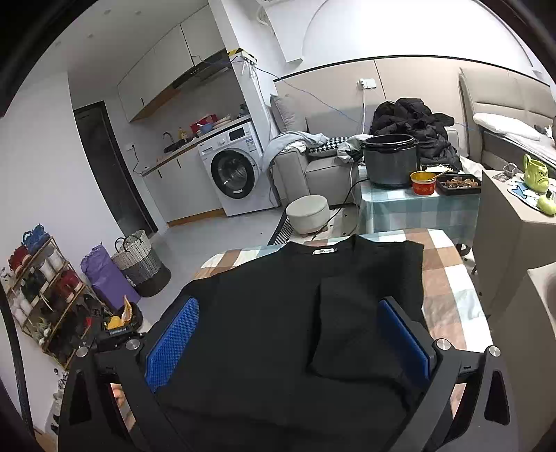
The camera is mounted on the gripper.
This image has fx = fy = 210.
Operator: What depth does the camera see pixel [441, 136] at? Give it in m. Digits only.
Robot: 0.997
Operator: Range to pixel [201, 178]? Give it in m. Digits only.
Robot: 2.335
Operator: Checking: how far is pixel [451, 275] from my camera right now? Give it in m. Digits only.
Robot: 0.331
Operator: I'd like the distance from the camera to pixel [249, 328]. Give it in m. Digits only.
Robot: 0.393
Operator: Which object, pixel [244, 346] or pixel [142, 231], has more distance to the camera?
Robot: pixel [142, 231]
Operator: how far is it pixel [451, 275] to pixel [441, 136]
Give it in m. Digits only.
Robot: 1.223
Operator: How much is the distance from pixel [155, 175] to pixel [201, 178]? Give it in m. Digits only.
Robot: 0.864
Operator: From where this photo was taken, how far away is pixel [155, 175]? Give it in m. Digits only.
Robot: 2.500
